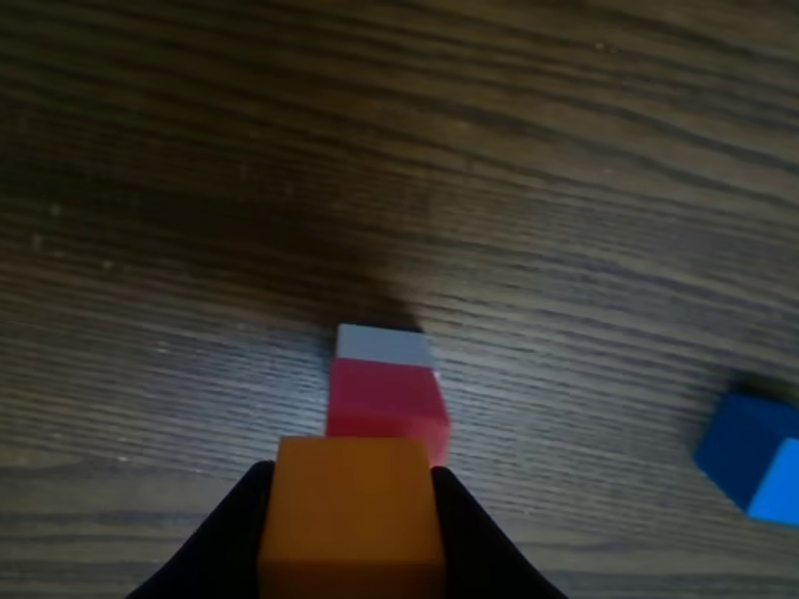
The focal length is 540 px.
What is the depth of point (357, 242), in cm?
15.3
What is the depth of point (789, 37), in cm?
13.7
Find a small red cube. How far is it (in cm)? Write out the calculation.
Position in the image: (387, 413)
Opposite edges: (330, 404), (449, 418)
Size in the image = √((449 − 330)² + (418 − 404)²) = 120 px
Physical size ≈ 2.5 cm
Depth = focal length × physical size ÷ size in the image = 540 × 2.5 ÷ 120 = 11.2 cm
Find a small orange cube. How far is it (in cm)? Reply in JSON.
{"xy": [350, 499], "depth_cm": 8.1}
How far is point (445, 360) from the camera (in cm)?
16.3
